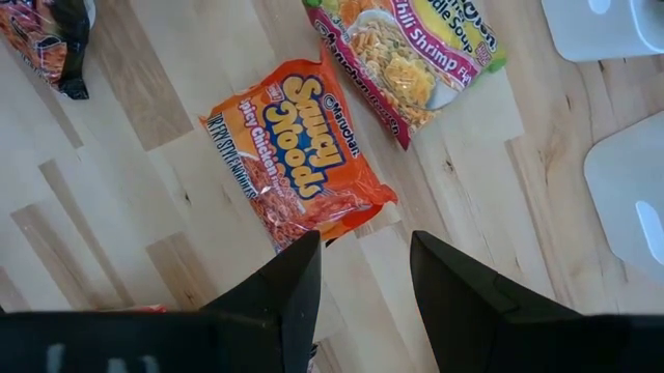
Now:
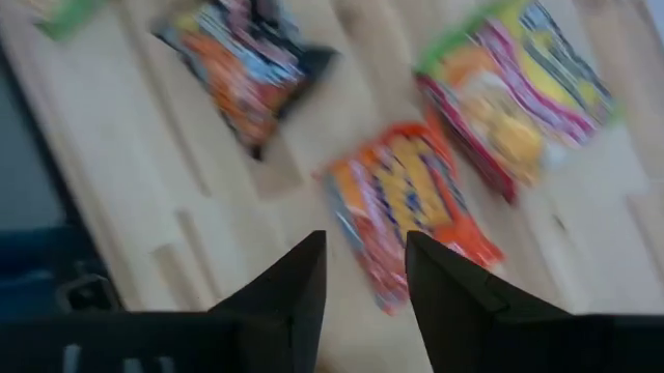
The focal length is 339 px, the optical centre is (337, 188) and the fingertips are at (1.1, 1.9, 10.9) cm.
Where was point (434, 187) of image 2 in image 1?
[326, 127]
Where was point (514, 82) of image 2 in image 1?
[405, 19]
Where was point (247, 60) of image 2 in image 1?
out of view
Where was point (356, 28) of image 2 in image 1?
out of view
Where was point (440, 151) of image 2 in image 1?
[333, 91]
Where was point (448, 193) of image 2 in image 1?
[341, 134]
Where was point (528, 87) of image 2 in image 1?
[418, 25]
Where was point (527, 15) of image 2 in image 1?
out of view
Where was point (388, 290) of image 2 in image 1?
[287, 238]
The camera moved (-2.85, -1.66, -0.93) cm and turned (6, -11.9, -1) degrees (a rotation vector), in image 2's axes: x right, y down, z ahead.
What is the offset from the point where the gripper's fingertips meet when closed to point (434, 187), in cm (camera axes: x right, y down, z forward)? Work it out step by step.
Match in image 1: (326, 127)
Lens distortion: small
Without the rotation = (326, 127) rotated by (-6, 11.9, 1) degrees = (398, 163)
Parallax in x = 398 − 434 = -36 px
Pixels from centre = 398 − 337 = 61 px
Depth = (focal length × move right − pixels from centre × move ahead) ÷ parallax = (339 × (-2.85) − 61 × (-0.93)) ÷ (-36) = (-966.15 − (-56.73)) ÷ (-36) = -909.42 ÷ (-36) = 25.3 cm
Right of the camera = (x − centre x) × depth ÷ focal length = (434 − 337) × 25.3 ÷ 339 = 7.2 cm
Down from the camera = (y − centre y) × depth ÷ focal length = (187 − 188) × 25.3 ÷ 339 = -0.1 cm
From the fingertips = (right, down, depth) − fingertips = (7.2, -0.1, 25.3) − (1.1, 1.9, 10.9) = (6.1, -2.0, 14.4) cm
Between the fingers? no
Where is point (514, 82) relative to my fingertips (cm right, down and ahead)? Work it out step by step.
Match in image 1: (405, 19)
Lens distortion: small
Without the rotation = (405, 19) rotated by (-6, 11.9, 1) degrees = (480, 54)
Parallax in x = 480 − 514 = -34 px
Pixels from centre = 480 − 337 = 143 px
Depth = (focal length × move right − pixels from centre × move ahead) ÷ parallax = (339 × (-2.85) − 143 × (-0.93)) ÷ (-34) = (-966.15 − (-132.99)) ÷ (-34) = -833.16 ÷ (-34) = 24.5 cm
Right of the camera ≈ 12.9 cm
Down from the camera ≈ -7.8 cm
From the fingertips = (right, down, depth) − fingertips = (12.9, -7.8, 24.5) − (1.1, 1.9, 10.9) = (11.8, -9.7, 13.6) cm
Between the fingers? no
